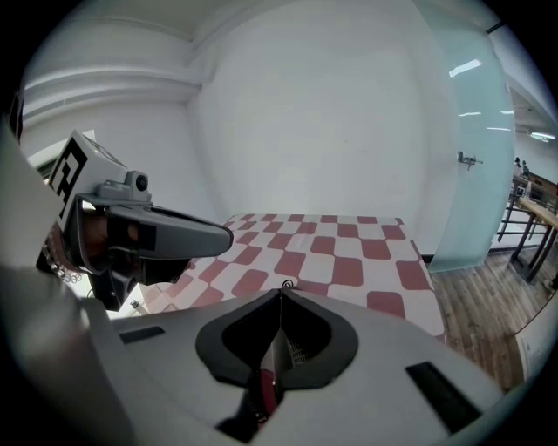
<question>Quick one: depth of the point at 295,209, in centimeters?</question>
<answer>Approximately 120.0 cm.</answer>
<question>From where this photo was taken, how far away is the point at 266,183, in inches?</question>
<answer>Approximately 46.7 in.</answer>
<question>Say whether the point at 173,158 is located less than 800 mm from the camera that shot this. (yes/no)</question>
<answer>No.</answer>
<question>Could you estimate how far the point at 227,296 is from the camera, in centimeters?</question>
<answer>Approximately 26.0 cm.</answer>
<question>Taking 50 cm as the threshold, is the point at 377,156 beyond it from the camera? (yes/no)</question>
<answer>Yes.</answer>
